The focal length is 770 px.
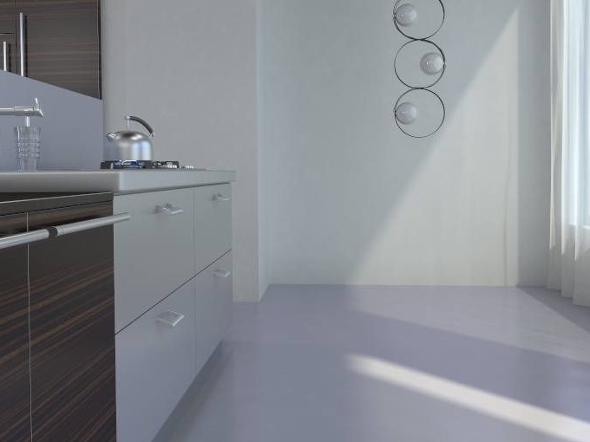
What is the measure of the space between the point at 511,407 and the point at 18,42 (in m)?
4.07

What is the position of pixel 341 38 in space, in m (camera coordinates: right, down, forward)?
(0.36, -1.44, 6.05)

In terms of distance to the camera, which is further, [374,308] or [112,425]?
[374,308]

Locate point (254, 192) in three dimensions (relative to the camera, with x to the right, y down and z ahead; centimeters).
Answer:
(-28, -20, 530)

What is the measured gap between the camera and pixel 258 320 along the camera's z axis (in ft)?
15.4

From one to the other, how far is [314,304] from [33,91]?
8.78 ft

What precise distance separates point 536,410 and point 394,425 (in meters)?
0.59

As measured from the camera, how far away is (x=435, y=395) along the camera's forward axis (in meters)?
3.15

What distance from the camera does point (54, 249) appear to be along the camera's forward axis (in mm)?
1504

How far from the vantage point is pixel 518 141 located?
238 inches

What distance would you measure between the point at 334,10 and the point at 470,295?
2419mm

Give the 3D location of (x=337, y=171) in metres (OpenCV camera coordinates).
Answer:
(0.33, -0.40, 6.12)

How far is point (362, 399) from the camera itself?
3.08 metres

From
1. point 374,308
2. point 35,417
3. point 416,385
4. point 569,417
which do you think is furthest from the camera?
point 374,308

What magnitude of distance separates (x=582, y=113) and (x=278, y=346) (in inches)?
101

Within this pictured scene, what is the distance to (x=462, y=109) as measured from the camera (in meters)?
6.04

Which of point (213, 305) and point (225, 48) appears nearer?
point (213, 305)

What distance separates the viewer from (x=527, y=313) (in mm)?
4953

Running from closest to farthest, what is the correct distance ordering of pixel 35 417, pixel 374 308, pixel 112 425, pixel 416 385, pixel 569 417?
1. pixel 35 417
2. pixel 112 425
3. pixel 569 417
4. pixel 416 385
5. pixel 374 308

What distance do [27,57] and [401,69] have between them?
2.82 metres

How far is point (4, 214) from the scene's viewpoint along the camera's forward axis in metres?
1.29

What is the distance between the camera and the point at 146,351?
7.38 ft

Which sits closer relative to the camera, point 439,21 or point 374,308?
point 374,308
